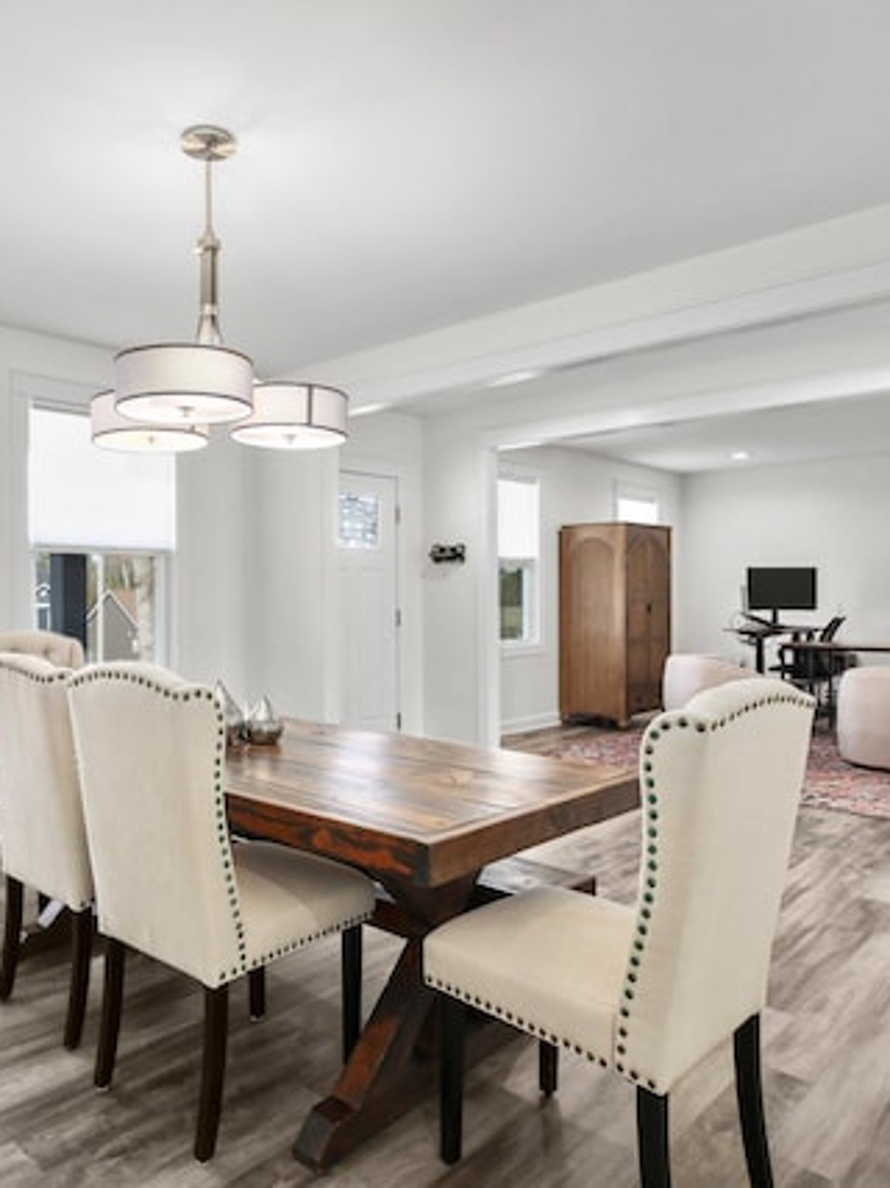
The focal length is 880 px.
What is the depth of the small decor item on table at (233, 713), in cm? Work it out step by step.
Edges: (223, 682), (237, 746)
True span ≈ 21.4 cm
Span in pixels = √((237 - 223)² + (746 - 682)²) = 66 px
Distance from the camera = focal length × true span / span in pixels = 880 × 21.4 / 66 = 285.3 cm
